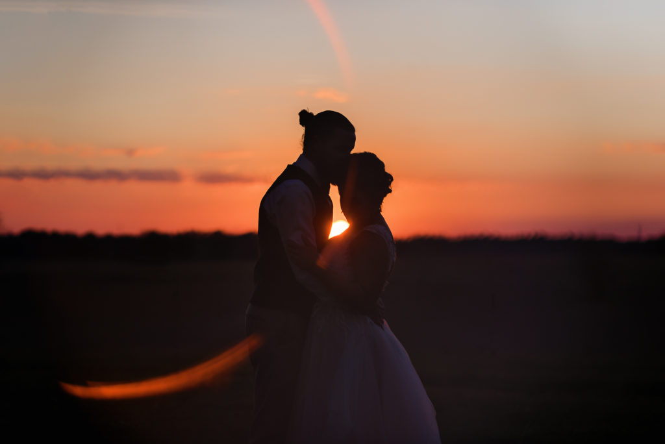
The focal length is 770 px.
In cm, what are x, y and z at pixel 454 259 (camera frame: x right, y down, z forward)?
(986, 302, 6269)

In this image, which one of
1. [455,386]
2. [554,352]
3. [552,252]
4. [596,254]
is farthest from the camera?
[552,252]

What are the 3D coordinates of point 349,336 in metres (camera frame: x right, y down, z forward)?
(0.10, 0.66, 4.49)

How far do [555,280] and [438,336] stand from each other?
25850 millimetres

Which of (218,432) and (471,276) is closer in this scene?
(218,432)

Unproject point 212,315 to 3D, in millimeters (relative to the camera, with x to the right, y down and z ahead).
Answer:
(-4421, 3420, 28406)

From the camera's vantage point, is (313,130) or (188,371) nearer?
(313,130)

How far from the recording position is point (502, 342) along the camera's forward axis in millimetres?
19797

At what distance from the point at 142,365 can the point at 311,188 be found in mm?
10908

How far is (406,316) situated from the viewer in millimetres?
26750

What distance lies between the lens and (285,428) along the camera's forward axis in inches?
172

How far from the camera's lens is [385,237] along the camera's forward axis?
4.52 metres

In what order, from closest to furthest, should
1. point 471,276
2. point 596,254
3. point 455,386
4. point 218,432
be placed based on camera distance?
point 218,432, point 455,386, point 596,254, point 471,276

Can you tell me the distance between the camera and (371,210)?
4.62 metres

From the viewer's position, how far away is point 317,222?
14.4 feet

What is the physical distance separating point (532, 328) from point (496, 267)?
32.1 m

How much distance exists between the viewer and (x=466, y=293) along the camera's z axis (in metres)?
36.2

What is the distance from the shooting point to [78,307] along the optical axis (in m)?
31.4

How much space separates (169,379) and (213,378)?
0.87 metres

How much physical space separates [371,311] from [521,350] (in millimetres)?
14401

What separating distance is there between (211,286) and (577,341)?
930 inches

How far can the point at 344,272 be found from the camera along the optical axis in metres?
4.44

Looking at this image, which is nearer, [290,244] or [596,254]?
[290,244]
